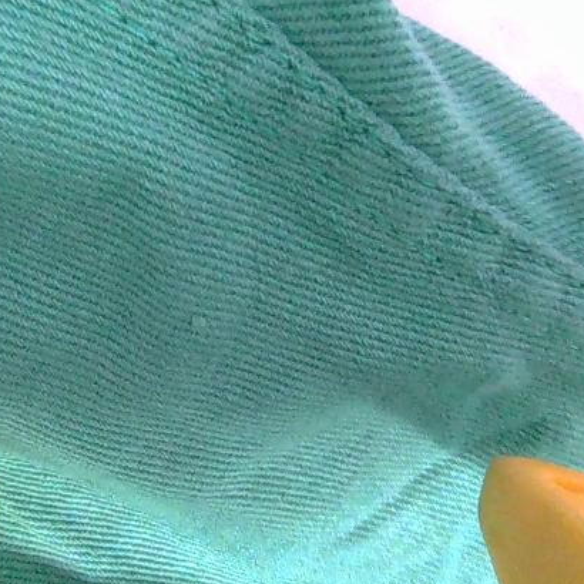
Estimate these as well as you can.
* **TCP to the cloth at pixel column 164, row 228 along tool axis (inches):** 0.3
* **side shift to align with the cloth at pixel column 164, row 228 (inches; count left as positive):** 0.4
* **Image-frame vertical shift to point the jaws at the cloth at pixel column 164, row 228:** up
